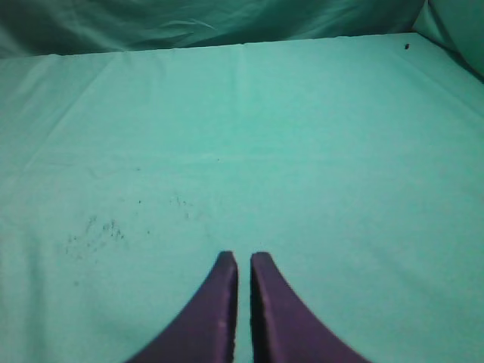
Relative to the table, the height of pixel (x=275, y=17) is 0.033 m.
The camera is 0.228 m above the table.
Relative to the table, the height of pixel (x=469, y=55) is 0.017 m.
